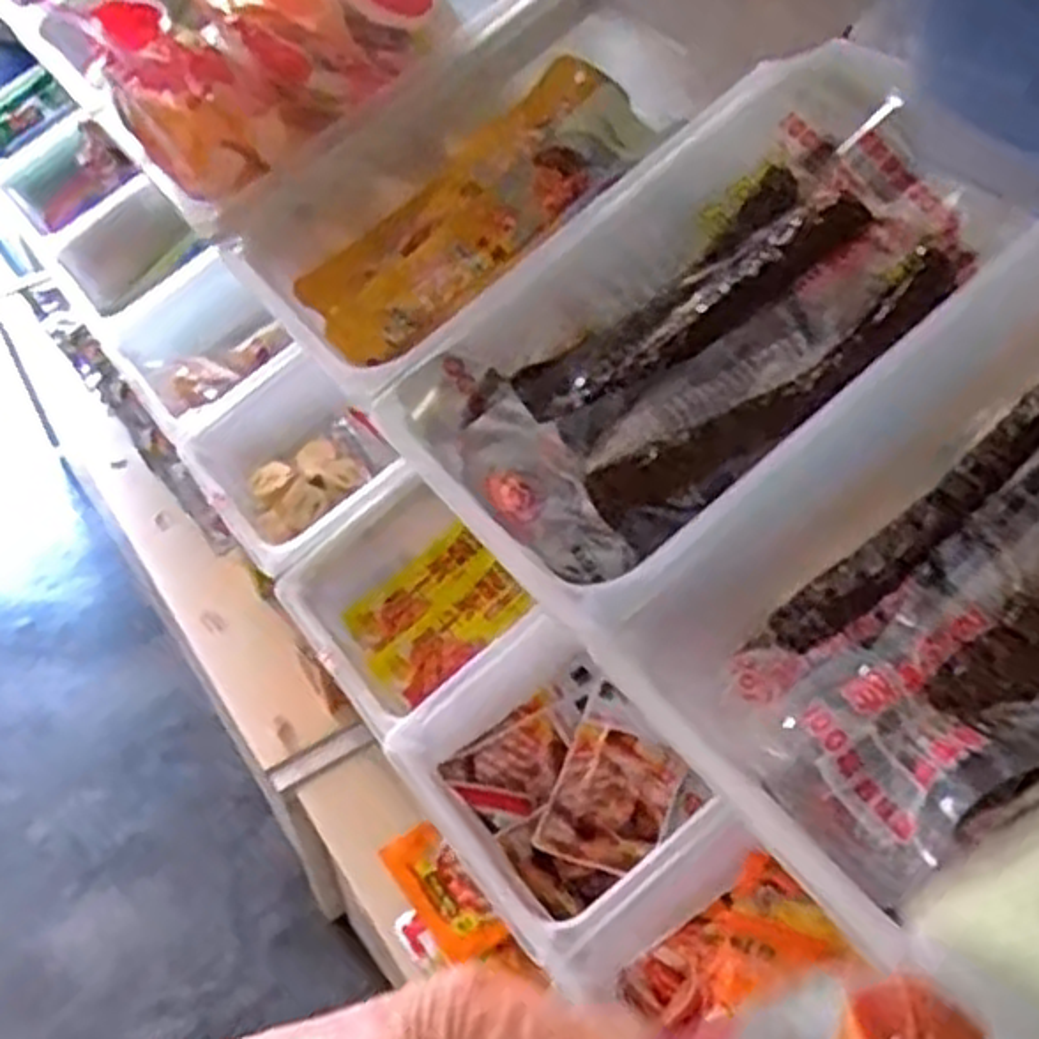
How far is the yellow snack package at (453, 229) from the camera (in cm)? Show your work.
Endpoints: (325, 340), (622, 87)
Real span: about 24.5 cm
Span in the image = sqrt((622 - 325)^2 + (340 - 87)^2) = 390 px
Focal length: about 1100 px
Distance = focal length * real span / span in the image = 1100 * 24.5 / 390 = 69.1 cm
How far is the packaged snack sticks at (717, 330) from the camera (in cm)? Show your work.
Endpoints: (490, 516), (933, 183)
Real span: about 27.0 cm
Span in the image = sqrt((933 - 490)^2 + (516 - 183)^2) = 554 px
Distance = focal length * real span / span in the image = 1100 * 27.0 / 554 = 53.6 cm
